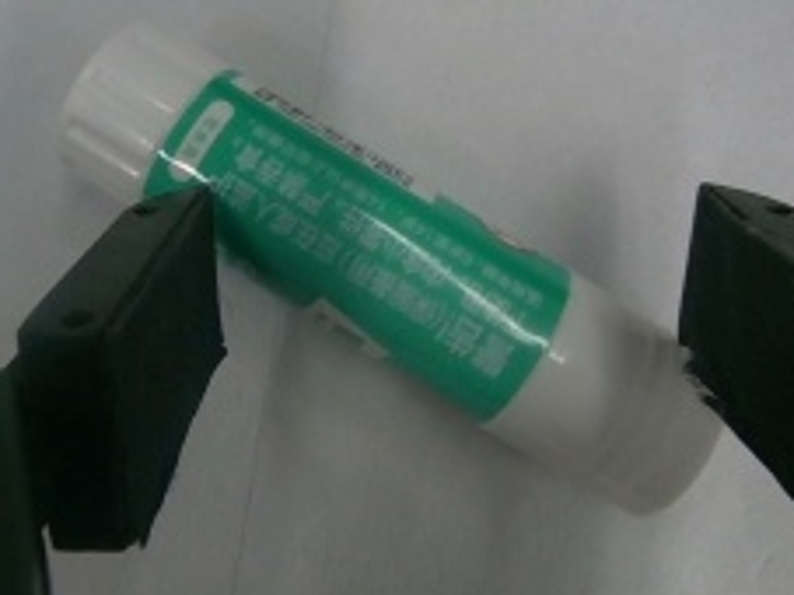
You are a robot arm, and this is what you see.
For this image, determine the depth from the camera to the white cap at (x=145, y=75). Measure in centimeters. That's 10 cm.
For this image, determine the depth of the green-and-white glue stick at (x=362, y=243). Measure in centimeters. That's 10 cm.
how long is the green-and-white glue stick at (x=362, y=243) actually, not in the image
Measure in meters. About 0.10 m, I think.
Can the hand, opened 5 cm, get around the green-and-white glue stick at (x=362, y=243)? yes
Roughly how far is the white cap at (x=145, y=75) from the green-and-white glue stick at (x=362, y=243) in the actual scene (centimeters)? approx 4 cm
